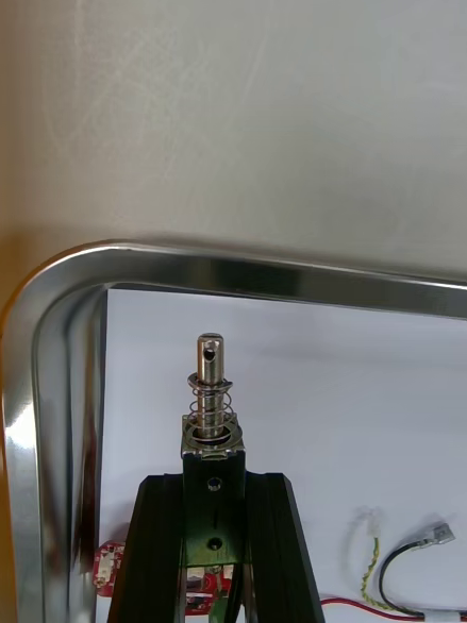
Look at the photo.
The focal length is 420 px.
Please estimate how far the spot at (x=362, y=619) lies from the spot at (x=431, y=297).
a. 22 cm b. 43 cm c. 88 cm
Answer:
a
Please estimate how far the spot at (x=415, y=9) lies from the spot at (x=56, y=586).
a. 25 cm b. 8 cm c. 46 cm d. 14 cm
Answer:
a
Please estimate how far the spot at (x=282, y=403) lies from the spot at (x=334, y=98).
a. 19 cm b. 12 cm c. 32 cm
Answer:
b
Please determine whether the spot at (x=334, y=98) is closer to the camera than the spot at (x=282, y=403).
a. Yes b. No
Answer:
a
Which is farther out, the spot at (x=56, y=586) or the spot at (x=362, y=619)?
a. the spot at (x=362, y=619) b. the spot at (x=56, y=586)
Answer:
a
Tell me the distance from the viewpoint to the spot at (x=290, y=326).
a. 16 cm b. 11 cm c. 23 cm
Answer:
a
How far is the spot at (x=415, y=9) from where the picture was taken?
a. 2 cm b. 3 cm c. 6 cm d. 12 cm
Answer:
d
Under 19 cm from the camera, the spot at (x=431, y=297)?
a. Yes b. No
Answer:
a
